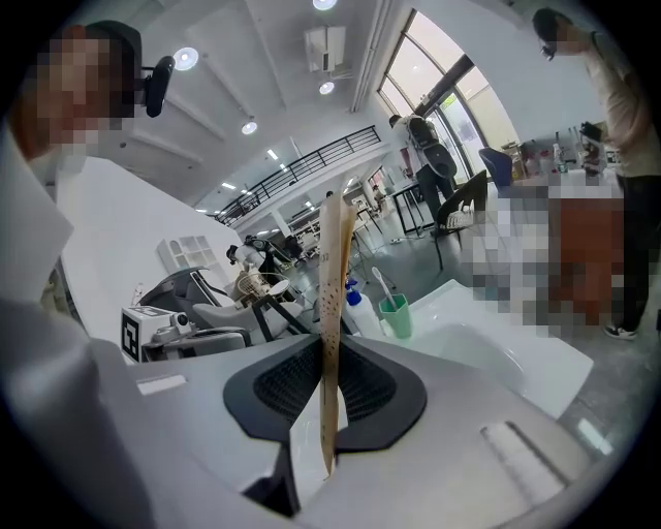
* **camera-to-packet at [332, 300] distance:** 0.10 m
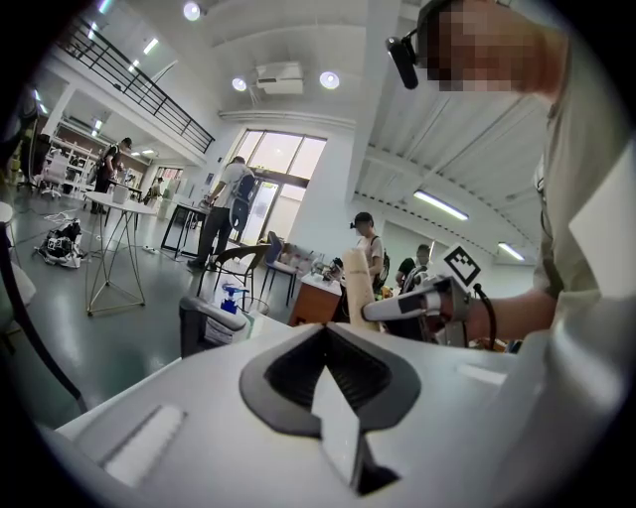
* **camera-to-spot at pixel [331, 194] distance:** 4.08 m
